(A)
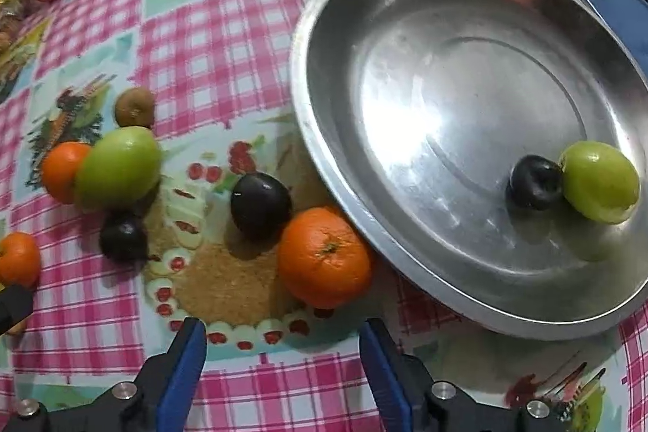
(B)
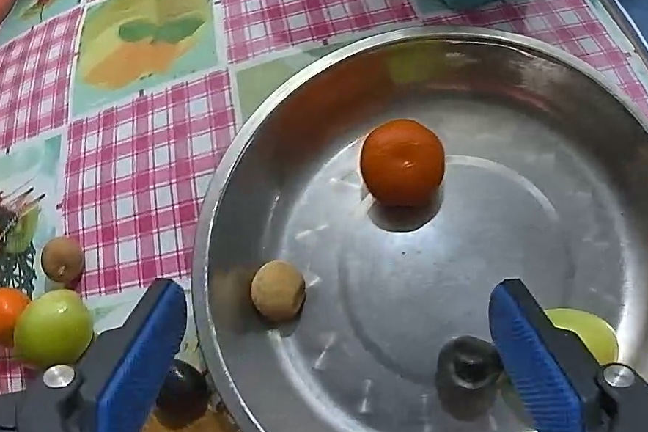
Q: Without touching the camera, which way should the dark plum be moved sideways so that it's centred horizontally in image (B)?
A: right
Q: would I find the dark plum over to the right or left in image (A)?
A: right
